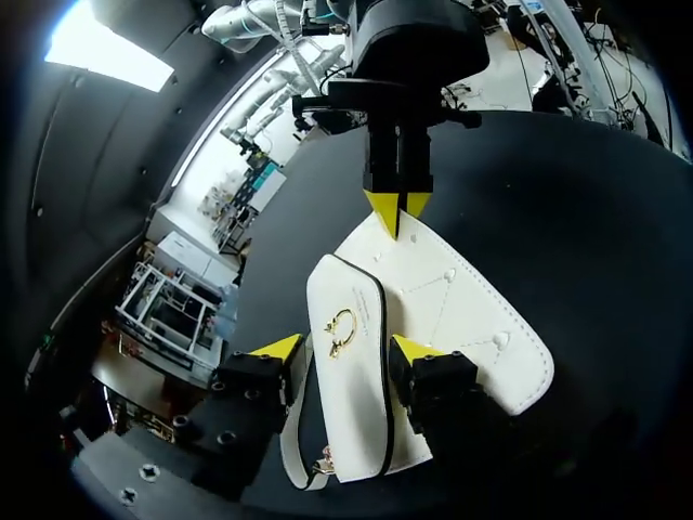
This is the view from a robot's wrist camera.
Operator: Am I right that the bag seen at x=352, y=424 is closer to the camera than the point at x=429, y=243, or not? Reply YES or NO.
Robot: YES.
Operator: Checking: how far is the point at x=199, y=206 from my camera right now? Give it in inches. Number only.
Robot: 200.9
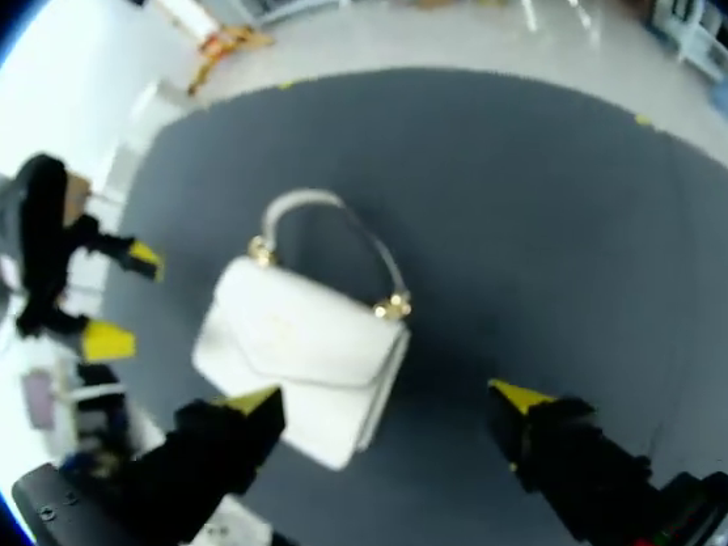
Operator: Am I right that the point at x=280, y=215 is closer to the camera than the point at x=621, y=271, or not? Reply YES or NO.
Robot: NO.
Operator: Checking: how far is the point at x=489, y=92 from my camera right now? Give it in inches. Number only.
Robot: 10.6
